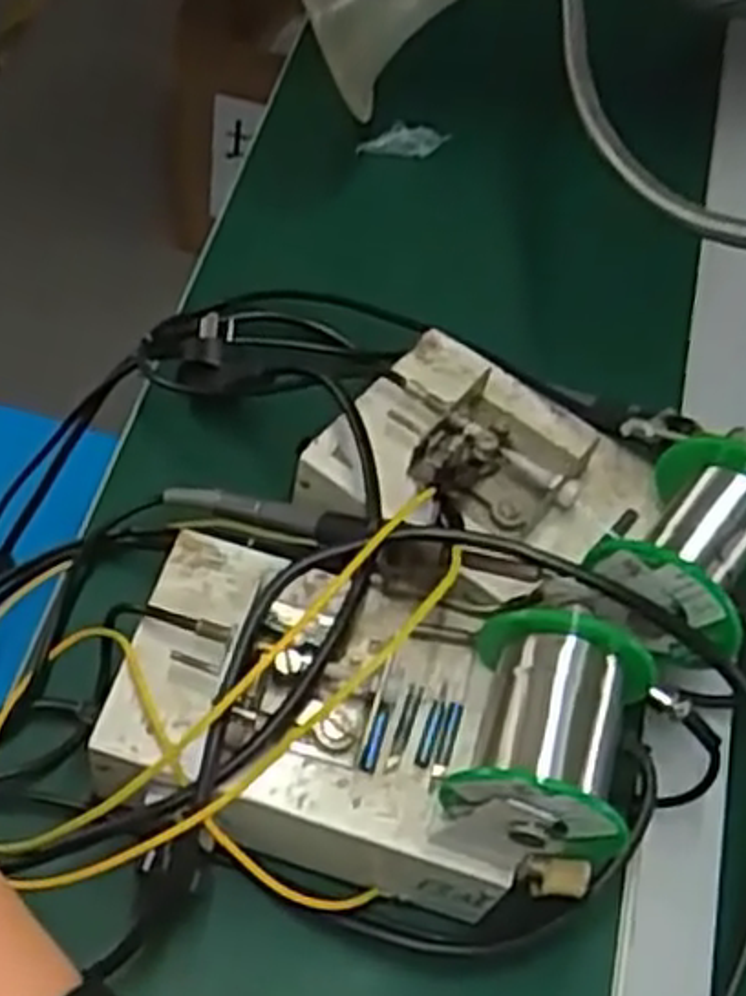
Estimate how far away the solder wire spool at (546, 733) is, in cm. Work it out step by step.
Edges: (571, 606), (530, 851)
True span ≈ 9.7 cm
Apparent span = √((571 − 530)² + (851 − 606)²) = 248 px
Focal length ≈ 1160 px
Distance from the camera = focal length × true span ÷ apparent span = 1160 × 9.7 ÷ 248 = 45.4 cm
